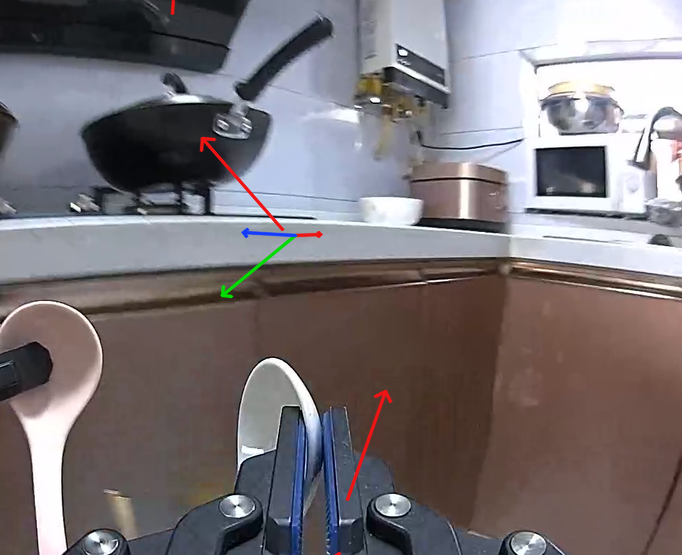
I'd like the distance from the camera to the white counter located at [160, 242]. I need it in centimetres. 35.5 cm
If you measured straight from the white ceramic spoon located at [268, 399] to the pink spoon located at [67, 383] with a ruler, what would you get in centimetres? 9.8 cm
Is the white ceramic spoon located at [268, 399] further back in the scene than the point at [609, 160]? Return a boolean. False
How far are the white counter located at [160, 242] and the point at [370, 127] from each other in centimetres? 113.8 cm
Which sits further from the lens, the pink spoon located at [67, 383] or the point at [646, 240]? The point at [646, 240]
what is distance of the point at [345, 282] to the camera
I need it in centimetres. 53.5 cm
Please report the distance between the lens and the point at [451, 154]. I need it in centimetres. 152.9 cm
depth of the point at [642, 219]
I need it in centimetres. 106.5 cm
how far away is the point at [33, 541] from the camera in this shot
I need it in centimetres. 27.4 cm
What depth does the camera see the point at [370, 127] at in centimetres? 136.6 cm
